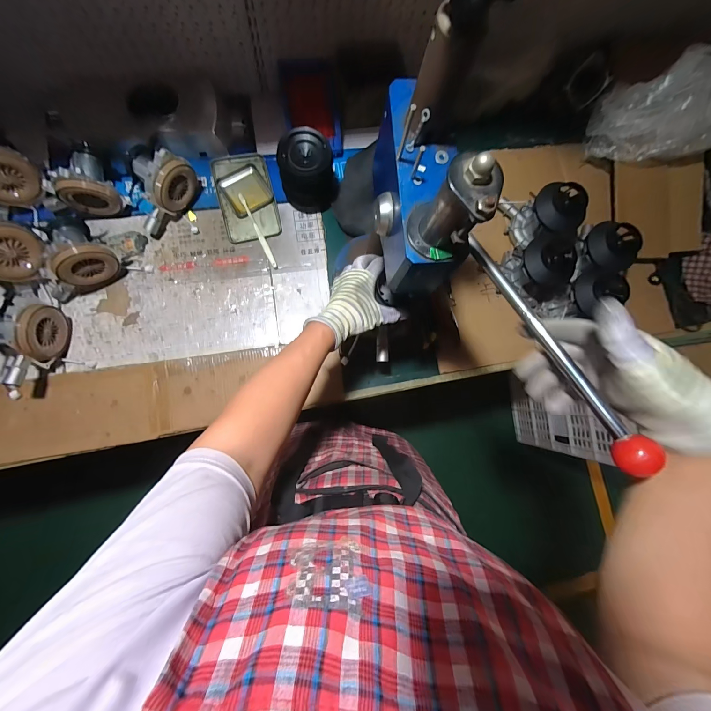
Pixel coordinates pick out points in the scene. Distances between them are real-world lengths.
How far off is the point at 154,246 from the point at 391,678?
78.3cm

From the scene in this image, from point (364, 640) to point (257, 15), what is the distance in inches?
36.23

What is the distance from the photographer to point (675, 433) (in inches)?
10.08

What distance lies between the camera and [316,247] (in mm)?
702

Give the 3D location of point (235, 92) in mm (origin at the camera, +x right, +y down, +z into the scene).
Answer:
(-270, -594, 698)

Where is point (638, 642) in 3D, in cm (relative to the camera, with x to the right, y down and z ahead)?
(23.7, 24.1, 26.0)

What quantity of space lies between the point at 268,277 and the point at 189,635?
24.60 inches

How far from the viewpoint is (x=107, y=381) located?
0.63 meters

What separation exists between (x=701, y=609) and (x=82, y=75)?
116.0 centimetres

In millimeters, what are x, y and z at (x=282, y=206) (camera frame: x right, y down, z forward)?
(-166, -339, 705)

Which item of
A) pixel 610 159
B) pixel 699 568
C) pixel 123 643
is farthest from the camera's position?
pixel 610 159

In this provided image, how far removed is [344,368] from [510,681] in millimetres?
544

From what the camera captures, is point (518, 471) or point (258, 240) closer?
point (258, 240)

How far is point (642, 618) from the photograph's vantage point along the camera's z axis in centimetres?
26.1

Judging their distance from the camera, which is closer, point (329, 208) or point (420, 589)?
point (420, 589)

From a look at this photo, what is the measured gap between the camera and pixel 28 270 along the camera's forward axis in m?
0.58

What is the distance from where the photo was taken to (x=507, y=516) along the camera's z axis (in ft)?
4.45

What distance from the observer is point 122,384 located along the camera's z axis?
0.63 meters

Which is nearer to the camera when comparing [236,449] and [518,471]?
[236,449]

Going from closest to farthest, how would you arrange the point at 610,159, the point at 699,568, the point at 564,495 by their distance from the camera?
the point at 699,568
the point at 610,159
the point at 564,495

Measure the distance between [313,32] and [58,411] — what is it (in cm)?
90.7

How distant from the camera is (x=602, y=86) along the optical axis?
742 mm

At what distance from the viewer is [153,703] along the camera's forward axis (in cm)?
11.9
